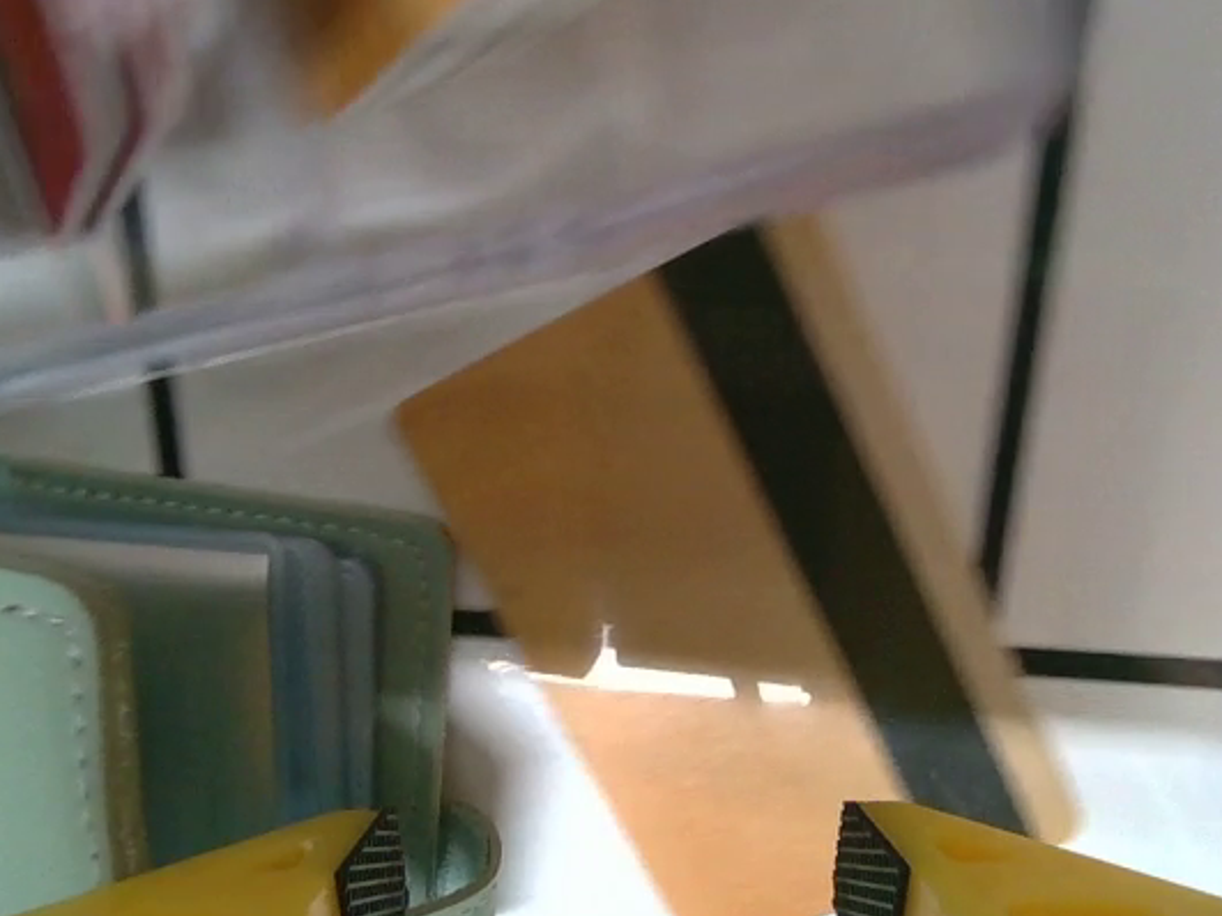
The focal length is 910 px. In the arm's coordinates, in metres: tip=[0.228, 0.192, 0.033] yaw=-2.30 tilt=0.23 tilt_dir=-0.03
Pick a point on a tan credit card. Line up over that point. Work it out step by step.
Tan credit card: pixel (749, 668)
Spot straight below the gripper: (645, 728)
Gap right in the image ≈ 0.013 m
Gap up in the image ≈ 0.009 m
Image right, in the arm's axes = (cos(yaw), sin(yaw)) = (cos(-2.30), sin(-2.30)) = (-0.666, -0.746)
Image up, in the arm's axes = (-sin(yaw), cos(yaw)) = (0.746, -0.666)
Move = gap right × image right + gap up × image up = 0.013 × (-0.666, -0.746) + 0.009 × (0.746, -0.666) = (-0.002, -0.016) m
Target = tip + move = (0.228, 0.192) + (-0.002, -0.016) = (0.226, 0.176) m
Length of the move = √((-0.002)² + (-0.016)²) = 0.016 m
Lined up to begin with (within 0.02 m)? 0.016 < 0.02, so yes
